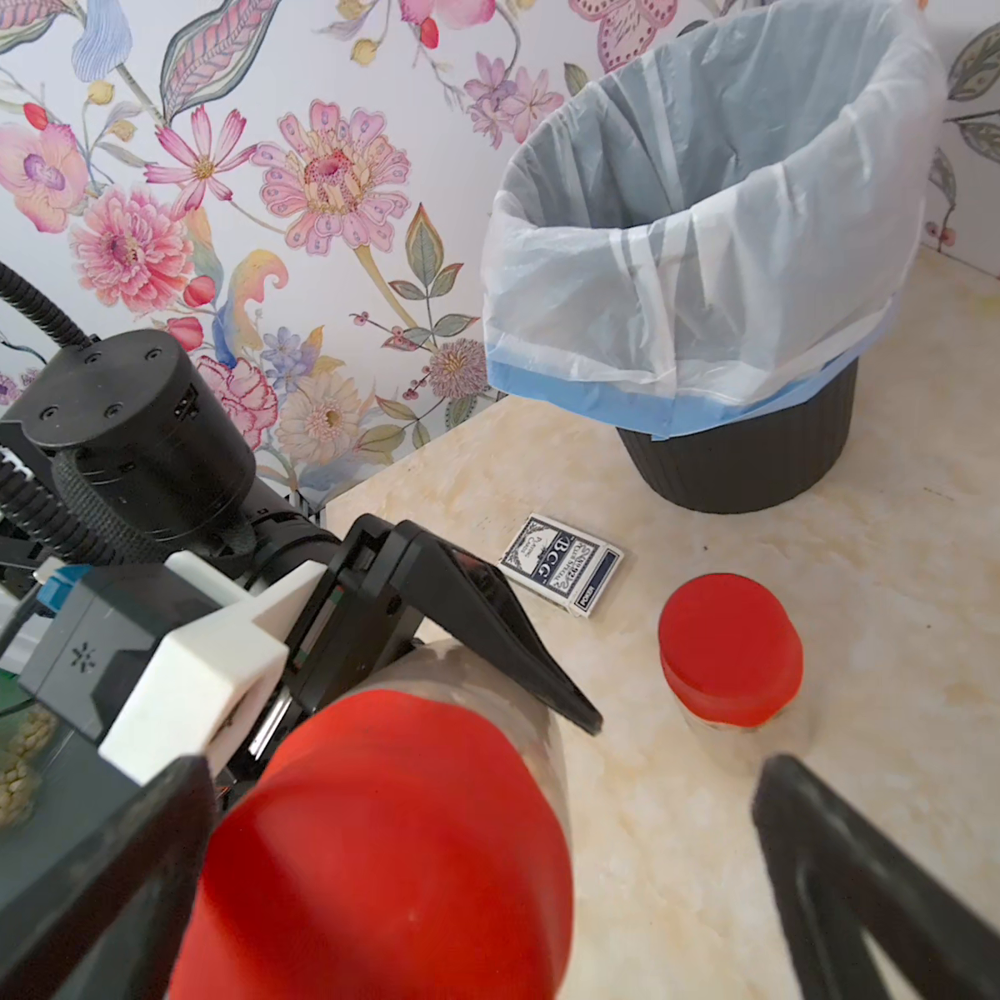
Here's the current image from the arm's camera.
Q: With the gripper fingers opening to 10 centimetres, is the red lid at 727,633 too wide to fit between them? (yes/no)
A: no
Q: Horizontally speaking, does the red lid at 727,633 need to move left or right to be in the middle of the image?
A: left
